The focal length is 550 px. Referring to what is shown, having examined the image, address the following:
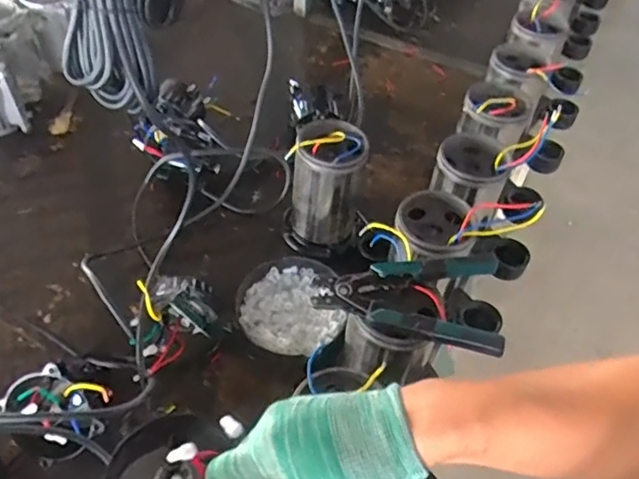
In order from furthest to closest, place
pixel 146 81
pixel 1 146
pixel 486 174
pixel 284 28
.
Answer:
pixel 284 28
pixel 1 146
pixel 486 174
pixel 146 81

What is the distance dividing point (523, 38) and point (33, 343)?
85.1cm

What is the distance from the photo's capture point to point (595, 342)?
1694 millimetres

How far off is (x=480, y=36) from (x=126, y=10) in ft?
3.19

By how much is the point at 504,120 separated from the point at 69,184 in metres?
0.66

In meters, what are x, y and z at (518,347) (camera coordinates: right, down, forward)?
(0.623, 0.336, 1.716)

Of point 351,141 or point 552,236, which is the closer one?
point 351,141

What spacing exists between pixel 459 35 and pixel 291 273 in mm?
790

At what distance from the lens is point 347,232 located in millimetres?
807

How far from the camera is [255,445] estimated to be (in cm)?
33.6

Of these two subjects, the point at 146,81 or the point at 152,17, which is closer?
the point at 146,81

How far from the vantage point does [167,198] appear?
83.0cm

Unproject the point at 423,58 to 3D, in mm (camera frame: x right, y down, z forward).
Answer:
(216, -378, 1144)

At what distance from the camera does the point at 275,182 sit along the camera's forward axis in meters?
0.88

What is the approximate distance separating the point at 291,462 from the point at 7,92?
79.2 cm

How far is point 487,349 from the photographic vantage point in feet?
1.61

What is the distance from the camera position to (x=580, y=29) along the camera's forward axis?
1.21m

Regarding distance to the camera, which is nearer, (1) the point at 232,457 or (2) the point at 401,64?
(1) the point at 232,457

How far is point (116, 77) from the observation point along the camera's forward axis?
19.58 inches

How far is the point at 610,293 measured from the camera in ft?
5.71

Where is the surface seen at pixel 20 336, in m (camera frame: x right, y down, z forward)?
(-0.376, 0.122, 0.691)

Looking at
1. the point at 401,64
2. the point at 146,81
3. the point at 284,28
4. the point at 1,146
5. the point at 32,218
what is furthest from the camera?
the point at 284,28

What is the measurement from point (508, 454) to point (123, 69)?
425 mm
